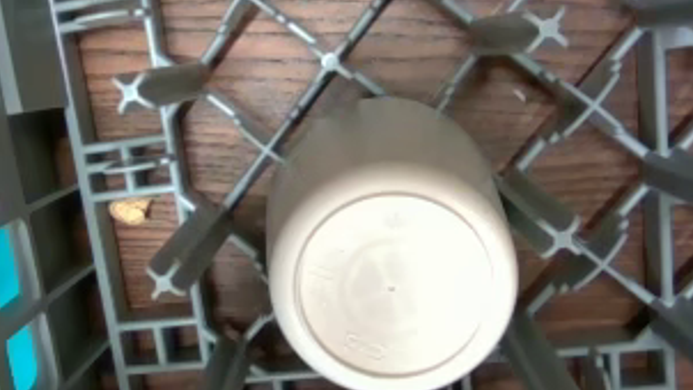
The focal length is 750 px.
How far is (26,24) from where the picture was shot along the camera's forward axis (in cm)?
23.9

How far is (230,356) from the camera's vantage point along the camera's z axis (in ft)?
0.876

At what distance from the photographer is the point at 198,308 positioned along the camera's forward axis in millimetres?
281

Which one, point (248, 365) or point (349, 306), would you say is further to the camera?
point (248, 365)

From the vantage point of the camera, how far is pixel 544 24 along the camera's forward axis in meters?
0.225

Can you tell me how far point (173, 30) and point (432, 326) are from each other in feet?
0.525

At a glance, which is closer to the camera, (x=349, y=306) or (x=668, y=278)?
(x=349, y=306)

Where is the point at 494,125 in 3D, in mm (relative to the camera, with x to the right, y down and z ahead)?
(51, -25, 280)

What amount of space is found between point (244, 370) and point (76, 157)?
3.99 inches

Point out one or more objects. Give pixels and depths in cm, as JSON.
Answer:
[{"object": "small white cup", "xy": [391, 281], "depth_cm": 17.2}]

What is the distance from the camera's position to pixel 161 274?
0.195 metres

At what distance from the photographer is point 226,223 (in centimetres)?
26.9

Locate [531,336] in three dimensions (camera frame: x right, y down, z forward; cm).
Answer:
(6.1, 4.8, 26.0)

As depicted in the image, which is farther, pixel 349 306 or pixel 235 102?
pixel 235 102

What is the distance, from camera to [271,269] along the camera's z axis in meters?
0.178

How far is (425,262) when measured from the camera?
0.171 meters

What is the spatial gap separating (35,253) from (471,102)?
0.528 ft

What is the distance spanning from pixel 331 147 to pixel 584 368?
15.6 cm
